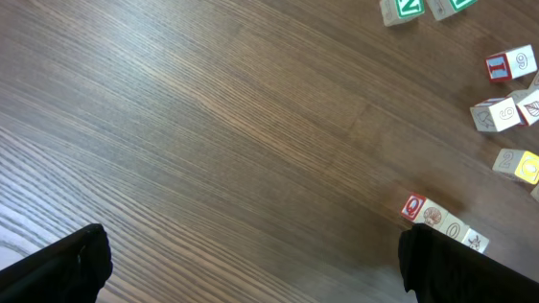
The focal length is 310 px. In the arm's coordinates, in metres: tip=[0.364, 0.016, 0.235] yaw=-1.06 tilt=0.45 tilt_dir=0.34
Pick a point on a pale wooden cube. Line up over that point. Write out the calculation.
Pale wooden cube: at (496, 117)
Where the gripper would land: (239, 158)
Gap right in the image ~ 0.276 m
Gap up in the image ~ 0.047 m
Image right, in the arm's axes = (cos(yaw), sin(yaw)) = (cos(-1.06), sin(-1.06)) = (0.489, -0.872)
Image up, in the arm's axes = (-sin(yaw), cos(yaw)) = (0.872, 0.489)
Move = gap right * image right + gap up * image up = 0.276 * (0.489, -0.872) + 0.047 * (0.872, 0.489) = (0.176, -0.218) m
Goal = tip + move = (0.364, 0.016) + (0.176, -0.218) = (0.540, -0.202) m
Length of the move = sqrt(0.176**2 + (-0.218)**2) = 0.280 m
Lined up before moving (within 0.02 m)? 0.280 >= 0.02, so no
